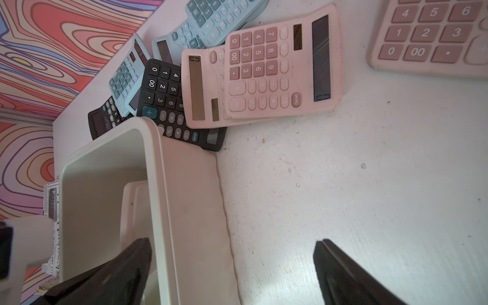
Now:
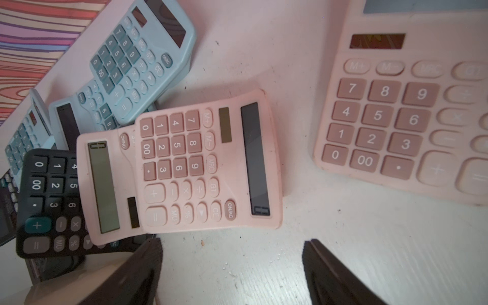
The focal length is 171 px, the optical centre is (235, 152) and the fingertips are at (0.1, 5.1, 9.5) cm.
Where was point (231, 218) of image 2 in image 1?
[296, 105]
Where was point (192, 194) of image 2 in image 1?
[266, 88]
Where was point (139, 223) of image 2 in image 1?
[218, 117]
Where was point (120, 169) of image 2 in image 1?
[208, 77]
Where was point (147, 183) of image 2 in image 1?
[232, 81]
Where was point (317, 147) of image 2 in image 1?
[375, 48]
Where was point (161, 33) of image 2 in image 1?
out of view
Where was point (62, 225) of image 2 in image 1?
[163, 116]
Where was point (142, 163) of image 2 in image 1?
[229, 67]
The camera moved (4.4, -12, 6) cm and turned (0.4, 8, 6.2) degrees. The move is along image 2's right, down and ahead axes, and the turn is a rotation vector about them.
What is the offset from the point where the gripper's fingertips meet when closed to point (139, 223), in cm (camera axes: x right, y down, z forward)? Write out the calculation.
Same point in image 1: (218, 117)
Lens distortion: small, but non-square pixels can throw off triangulation
Depth ≈ 19.9 cm
Right of the camera ≈ -11.2 cm
Down from the camera ≈ 7.7 cm
From the fingertips = (right, down, depth) − fingertips = (-11.2, 7.7, 19.9) − (0.1, 5.1, 9.5) = (-11.3, 2.6, 10.4) cm
Between the fingers? no
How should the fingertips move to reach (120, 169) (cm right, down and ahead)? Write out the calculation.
Same point in image 1: (208, 77)
Lens distortion: small, but non-square pixels can throw off triangulation
Depth ≈ 20.1 cm
Right of the camera = (x − centre x) × depth ÷ focal length = (120 − 235) × 20.1 ÷ 171 = -13.5 cm
Down from the camera = (y − centre y) × depth ÷ focal length = (169 − 152) × 20.1 ÷ 171 = 2.0 cm
From the fingertips = (right, down, depth) − fingertips = (-13.5, 2.0, 20.1) − (0.1, 5.1, 9.5) = (-13.6, -3.1, 10.6) cm
Between the fingers? no
